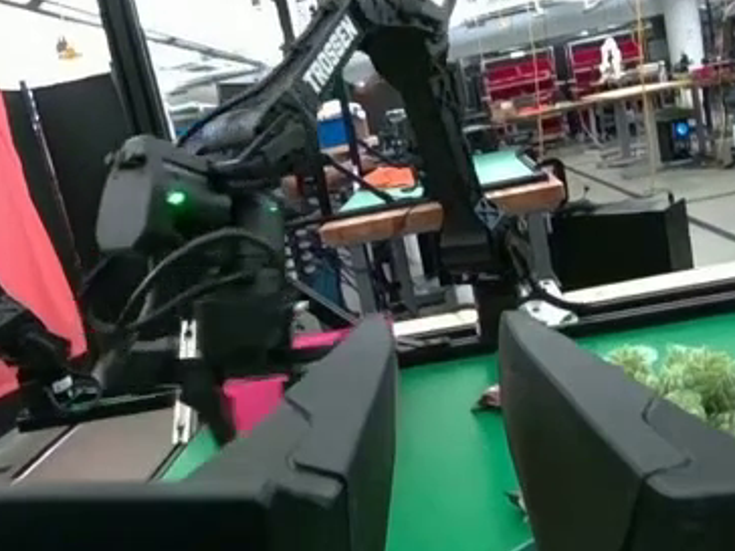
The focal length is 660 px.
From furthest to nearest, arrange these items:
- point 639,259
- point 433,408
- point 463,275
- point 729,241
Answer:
point 729,241 → point 639,259 → point 463,275 → point 433,408

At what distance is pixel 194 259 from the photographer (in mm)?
429

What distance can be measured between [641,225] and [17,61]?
3.555m

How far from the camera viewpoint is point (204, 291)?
16.90 inches

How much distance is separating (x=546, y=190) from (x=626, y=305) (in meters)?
1.289

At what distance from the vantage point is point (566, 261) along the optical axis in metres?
2.714

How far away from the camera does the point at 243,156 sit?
1.470 ft

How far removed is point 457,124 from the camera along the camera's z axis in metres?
0.685

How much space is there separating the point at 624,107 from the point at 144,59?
4763 millimetres

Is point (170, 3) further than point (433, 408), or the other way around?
point (170, 3)

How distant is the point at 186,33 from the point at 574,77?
2883 mm

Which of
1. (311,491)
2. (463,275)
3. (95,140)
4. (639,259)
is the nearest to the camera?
(311,491)

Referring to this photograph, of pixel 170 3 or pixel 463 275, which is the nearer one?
pixel 463 275

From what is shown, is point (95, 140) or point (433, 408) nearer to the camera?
point (433, 408)

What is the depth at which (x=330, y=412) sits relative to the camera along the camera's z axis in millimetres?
71

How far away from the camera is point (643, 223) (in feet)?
8.385

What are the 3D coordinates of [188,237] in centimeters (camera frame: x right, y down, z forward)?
(-11.5, -2.5, 42.6)

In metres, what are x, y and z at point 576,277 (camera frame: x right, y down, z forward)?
(0.864, 0.006, 2.689)

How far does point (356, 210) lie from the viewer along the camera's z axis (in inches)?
94.07

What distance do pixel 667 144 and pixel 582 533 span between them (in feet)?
17.842

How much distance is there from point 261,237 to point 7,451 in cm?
337.4

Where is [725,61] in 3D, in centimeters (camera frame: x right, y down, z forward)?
(262.9, -156.8, 464.0)

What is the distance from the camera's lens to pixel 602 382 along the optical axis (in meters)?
0.078
